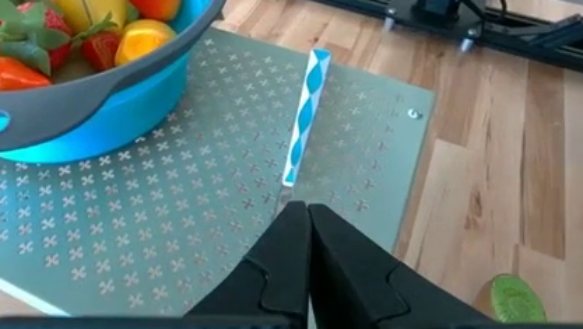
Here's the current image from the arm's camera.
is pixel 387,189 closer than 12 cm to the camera no
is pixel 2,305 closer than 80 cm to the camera yes
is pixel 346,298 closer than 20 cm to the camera yes
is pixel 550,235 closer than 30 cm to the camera no
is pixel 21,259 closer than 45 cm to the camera yes
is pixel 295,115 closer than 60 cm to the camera yes
